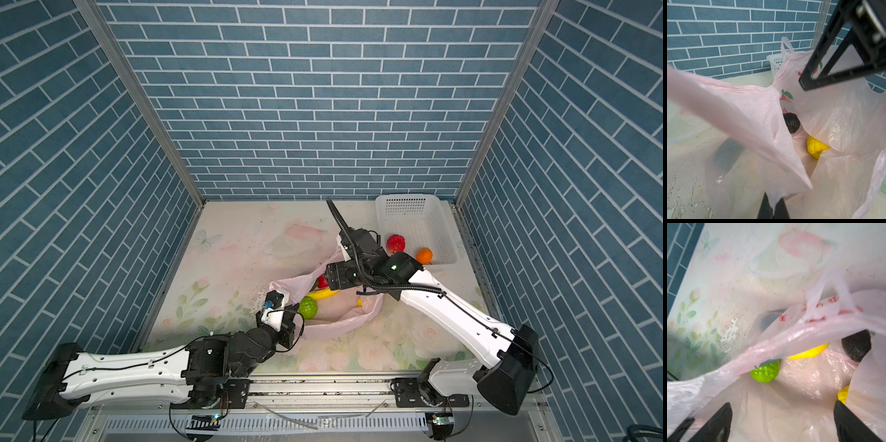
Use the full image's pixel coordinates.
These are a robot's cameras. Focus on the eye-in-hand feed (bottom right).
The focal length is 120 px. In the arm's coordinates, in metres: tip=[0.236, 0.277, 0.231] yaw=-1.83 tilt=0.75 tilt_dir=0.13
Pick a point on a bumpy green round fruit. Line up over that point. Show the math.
Bumpy green round fruit: pixel (766, 373)
Spot straight below the gripper: (810, 378)
Gap right in the image ~ -0.094 m
Gap up in the image ~ 0.011 m
Image right, in the arm's axes = (cos(yaw), sin(yaw)) = (cos(-1.83), sin(-1.83)) = (-0.256, -0.967)
Image up, in the arm's axes = (-sin(yaw), cos(yaw)) = (0.967, -0.256)
Move = gap right * image right + gap up * image up = -0.094 * (-0.256, -0.967) + 0.011 * (0.967, -0.256) = (0.035, 0.088) m
Goal = tip + move = (0.236, 0.277) + (0.035, 0.088) = (0.271, 0.365) m
Length of the move = sqrt(0.035**2 + 0.088**2) = 0.095 m
Lined up already (within 0.02 m)? 0.095 >= 0.02, so no
